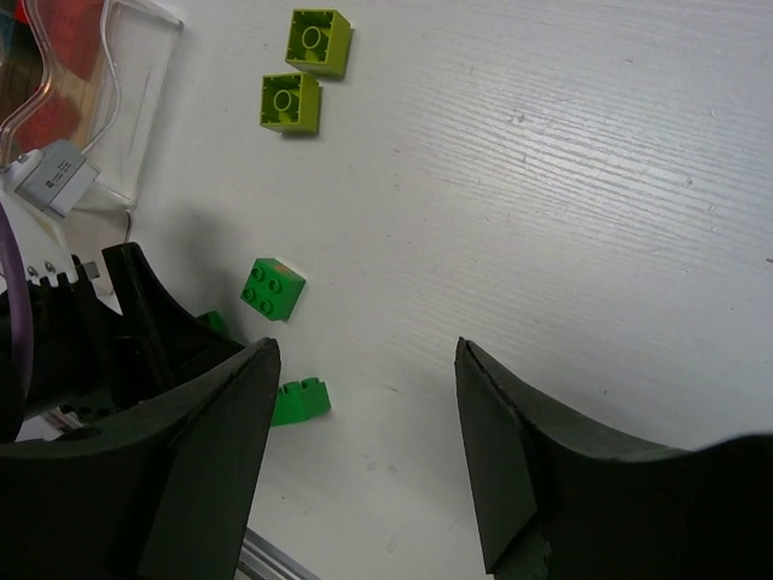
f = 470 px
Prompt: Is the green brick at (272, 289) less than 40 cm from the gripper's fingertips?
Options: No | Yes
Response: Yes

